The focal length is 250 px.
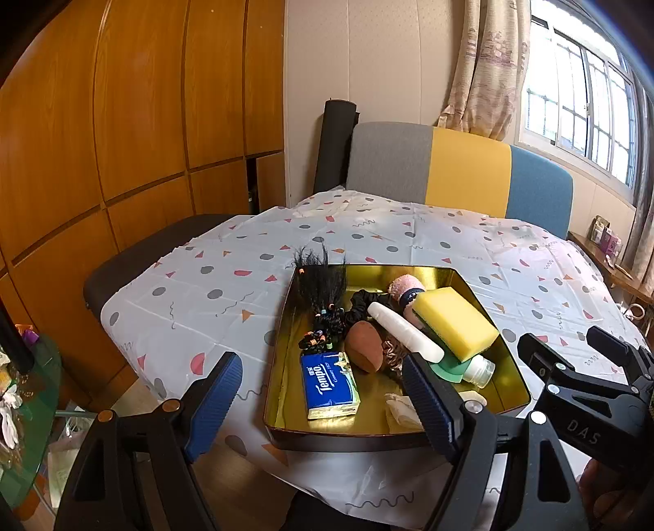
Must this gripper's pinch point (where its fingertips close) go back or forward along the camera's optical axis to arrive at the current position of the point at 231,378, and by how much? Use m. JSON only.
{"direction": "back", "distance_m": 0.032}

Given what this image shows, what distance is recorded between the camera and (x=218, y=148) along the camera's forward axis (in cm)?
94.0

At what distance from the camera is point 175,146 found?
28.74 inches

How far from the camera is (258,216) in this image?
29.89 inches

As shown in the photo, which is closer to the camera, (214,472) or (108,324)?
(108,324)

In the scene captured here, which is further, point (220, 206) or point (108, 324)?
point (220, 206)

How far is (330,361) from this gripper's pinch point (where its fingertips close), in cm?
15.2

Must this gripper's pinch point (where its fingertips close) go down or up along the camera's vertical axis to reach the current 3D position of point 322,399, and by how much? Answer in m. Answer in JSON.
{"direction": "down", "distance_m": 0.078}

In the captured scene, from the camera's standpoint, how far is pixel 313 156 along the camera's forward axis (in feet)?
4.61

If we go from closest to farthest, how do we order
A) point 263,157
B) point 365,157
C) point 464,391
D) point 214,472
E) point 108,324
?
point 464,391, point 108,324, point 214,472, point 365,157, point 263,157

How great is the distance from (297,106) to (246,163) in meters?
0.53

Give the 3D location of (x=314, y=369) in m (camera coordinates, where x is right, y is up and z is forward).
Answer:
(-0.007, -0.091, 0.263)

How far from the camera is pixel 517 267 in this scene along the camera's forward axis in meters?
0.53

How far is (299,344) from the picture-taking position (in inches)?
12.23

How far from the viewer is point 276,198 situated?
1479mm

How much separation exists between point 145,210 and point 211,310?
0.62m

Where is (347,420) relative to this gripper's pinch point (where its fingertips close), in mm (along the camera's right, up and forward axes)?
(28, -109, 108)

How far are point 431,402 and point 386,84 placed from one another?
148.2 centimetres

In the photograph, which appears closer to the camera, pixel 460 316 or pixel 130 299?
pixel 460 316

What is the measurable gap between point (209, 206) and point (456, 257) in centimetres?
98.5

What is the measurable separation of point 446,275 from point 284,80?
5.055 ft

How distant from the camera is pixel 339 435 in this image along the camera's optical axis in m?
0.18

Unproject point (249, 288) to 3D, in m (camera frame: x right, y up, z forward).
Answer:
(-0.128, -0.007, 0.440)

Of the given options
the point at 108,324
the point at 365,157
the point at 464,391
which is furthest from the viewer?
the point at 365,157

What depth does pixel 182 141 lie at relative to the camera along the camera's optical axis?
752 mm

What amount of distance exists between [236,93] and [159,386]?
1.24 metres

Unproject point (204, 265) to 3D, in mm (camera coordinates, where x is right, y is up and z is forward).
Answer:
(-258, 45, 515)
